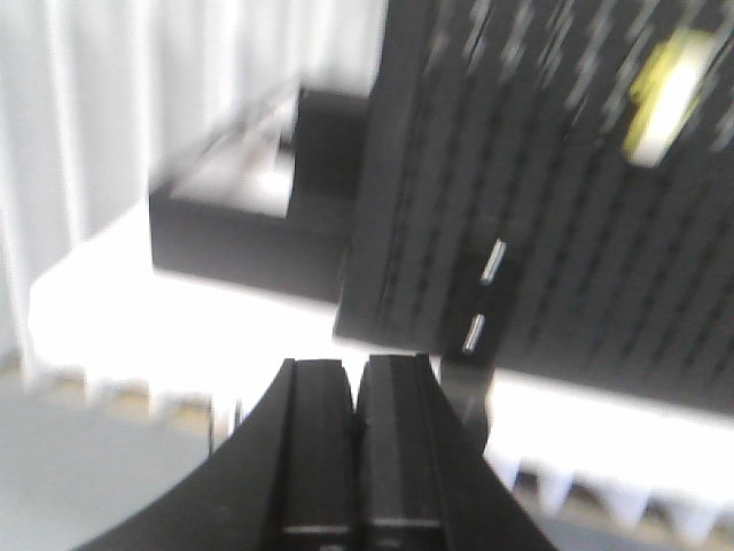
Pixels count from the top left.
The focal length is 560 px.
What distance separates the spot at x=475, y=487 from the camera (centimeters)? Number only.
7.4
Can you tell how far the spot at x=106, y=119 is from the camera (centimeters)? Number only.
110.0
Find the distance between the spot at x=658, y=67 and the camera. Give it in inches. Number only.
9.2
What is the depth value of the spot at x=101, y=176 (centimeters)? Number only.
114.0
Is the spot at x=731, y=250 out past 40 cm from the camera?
no
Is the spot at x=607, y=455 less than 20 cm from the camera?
no
